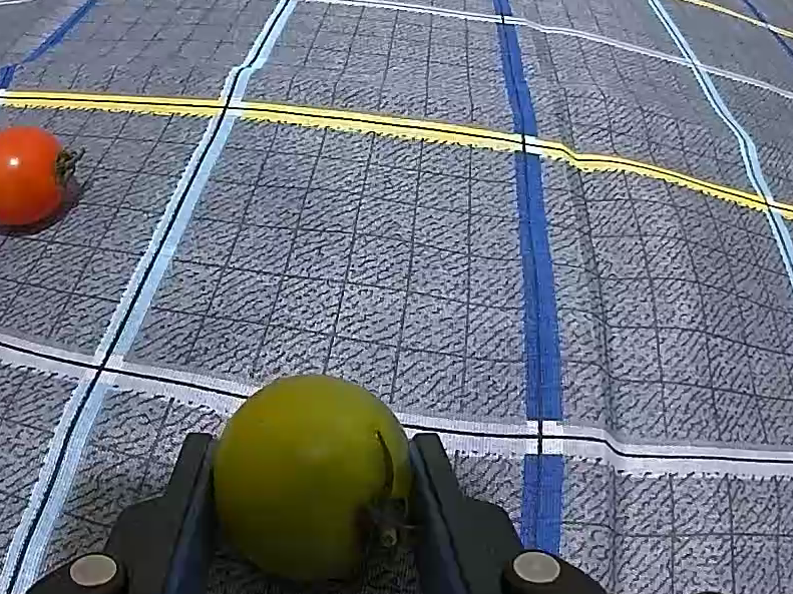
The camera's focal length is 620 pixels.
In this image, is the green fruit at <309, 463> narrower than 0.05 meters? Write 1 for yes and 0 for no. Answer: 1
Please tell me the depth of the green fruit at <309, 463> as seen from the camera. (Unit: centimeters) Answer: 9.5 centimeters.
